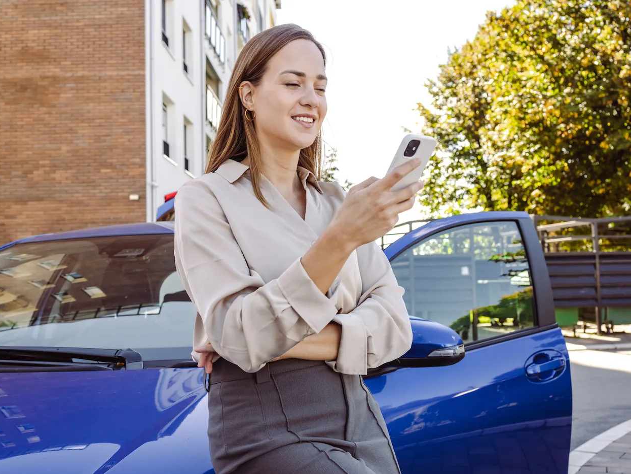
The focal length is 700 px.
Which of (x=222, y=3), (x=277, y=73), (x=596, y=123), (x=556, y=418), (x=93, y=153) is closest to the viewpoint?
(x=277, y=73)

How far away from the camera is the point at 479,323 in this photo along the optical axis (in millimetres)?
3270

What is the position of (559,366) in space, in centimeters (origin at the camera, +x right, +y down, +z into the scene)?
(104, 55, 303)

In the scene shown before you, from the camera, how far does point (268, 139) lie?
5.48 ft

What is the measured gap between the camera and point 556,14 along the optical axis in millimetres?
20220

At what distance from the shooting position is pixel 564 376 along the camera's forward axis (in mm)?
3009

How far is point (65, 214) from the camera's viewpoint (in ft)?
50.8

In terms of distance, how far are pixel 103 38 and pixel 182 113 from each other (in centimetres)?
353

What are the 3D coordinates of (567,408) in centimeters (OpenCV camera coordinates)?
(107, 73, 299)

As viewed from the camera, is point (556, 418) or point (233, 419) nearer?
point (233, 419)

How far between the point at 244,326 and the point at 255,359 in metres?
0.07

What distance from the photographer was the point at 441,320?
3.39 m

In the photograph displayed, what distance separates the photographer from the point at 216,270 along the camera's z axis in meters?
1.41

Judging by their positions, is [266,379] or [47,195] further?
[47,195]

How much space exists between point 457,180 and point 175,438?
28.2 metres

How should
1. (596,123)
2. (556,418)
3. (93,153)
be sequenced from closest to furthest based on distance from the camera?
(556,418) < (93,153) < (596,123)

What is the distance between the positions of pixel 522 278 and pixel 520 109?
1780cm

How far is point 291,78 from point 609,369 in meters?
9.55

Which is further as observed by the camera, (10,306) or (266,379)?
(10,306)

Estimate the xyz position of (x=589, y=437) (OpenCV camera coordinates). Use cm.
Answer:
(238, 175, 617)

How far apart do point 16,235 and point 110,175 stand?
2615mm

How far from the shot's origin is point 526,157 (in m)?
20.4

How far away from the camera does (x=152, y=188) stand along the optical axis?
51.3 ft
